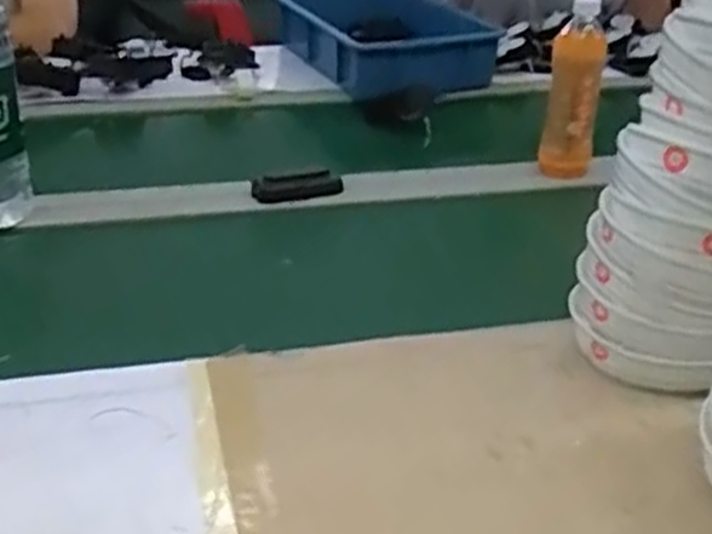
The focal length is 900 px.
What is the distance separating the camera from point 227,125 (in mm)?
1384

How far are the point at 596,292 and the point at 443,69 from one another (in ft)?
2.333

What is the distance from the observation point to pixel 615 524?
62.1 cm

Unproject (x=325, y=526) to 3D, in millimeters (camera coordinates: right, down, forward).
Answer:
(-21, 177, 610)

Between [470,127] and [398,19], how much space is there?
261 mm

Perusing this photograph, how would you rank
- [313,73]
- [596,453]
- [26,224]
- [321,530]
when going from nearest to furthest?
1. [321,530]
2. [596,453]
3. [26,224]
4. [313,73]

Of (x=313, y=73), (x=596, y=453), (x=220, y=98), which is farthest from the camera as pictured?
(x=313, y=73)

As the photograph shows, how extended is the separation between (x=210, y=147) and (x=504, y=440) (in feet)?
2.770

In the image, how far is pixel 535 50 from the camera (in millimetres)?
1566

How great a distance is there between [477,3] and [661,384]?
1.195 m

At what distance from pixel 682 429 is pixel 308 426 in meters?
0.300

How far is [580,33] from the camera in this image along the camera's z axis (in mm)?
1083

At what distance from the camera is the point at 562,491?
2.129 feet

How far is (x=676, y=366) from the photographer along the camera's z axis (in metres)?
0.735

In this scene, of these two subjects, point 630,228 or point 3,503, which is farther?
point 630,228

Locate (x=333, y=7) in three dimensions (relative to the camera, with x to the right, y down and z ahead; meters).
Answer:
(-0.040, -0.461, 1.607)

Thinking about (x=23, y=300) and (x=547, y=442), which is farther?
(x=23, y=300)

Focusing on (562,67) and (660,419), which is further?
(562,67)

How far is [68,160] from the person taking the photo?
4.623 feet

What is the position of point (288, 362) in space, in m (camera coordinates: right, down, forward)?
(-0.057, 0.082, 0.761)

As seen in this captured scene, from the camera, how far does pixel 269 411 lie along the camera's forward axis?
0.708 m

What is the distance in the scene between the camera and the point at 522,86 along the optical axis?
1509mm

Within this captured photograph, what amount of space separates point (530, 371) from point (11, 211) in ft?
1.929
